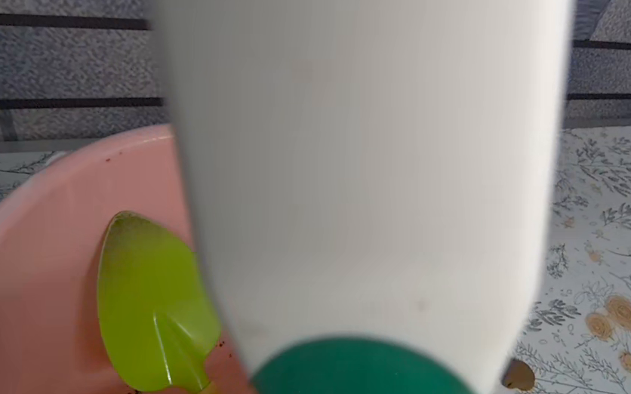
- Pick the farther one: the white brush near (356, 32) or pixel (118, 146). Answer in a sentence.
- From the camera's viewpoint, the farther of the white brush near (356, 32) and pixel (118, 146) is pixel (118, 146).
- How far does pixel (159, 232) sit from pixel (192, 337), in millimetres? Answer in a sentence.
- Measured in 3D, the distance from pixel (192, 337) to pixel (159, 232) is 63 millimetres.
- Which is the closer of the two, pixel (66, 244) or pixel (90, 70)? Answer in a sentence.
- Looking at pixel (66, 244) and pixel (90, 70), what sits nearer the lens is pixel (66, 244).
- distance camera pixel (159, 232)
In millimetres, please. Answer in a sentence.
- From the look of it, pixel (159, 232) is 317 millimetres from the camera.
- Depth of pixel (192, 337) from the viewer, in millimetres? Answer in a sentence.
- Seen from the camera, pixel (192, 337) lies at a depth of 325 millimetres.
